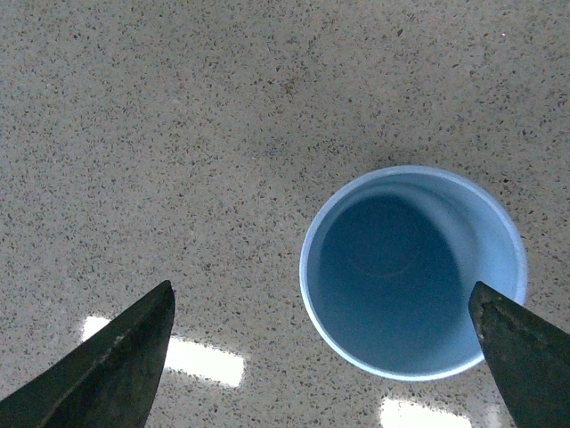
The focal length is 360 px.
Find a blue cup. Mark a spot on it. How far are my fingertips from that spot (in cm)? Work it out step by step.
Where the fingertips would meet: pixel (315, 294), depth ~ 10.2 cm
Blue cup: pixel (398, 249), depth ~ 22.3 cm
Ahead = object depth - fingertip depth = 22.3 - 10.2 = 12.1 cm
Right of the fingertips ~ 6.3 cm
Down from the fingertips ~ -0.3 cm
Total distance = sqrt(ahead**2 + right**2 + down**2) = sqrt(12.1**2 + 6.3**2 + (-0.3)**2) = 13.6 cm
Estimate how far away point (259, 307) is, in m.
0.24
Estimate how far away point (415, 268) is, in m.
0.22
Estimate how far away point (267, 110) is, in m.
0.24
